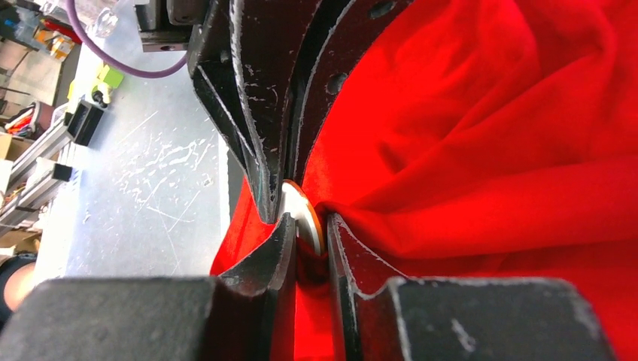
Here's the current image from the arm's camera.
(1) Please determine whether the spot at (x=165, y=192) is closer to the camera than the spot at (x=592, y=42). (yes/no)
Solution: no
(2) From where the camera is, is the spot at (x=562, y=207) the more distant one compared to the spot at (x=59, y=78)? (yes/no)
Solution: no
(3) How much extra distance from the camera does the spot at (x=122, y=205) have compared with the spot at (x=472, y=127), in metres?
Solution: 0.252
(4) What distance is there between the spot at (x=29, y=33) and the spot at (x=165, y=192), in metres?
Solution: 4.833
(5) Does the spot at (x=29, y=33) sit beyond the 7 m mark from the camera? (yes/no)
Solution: no
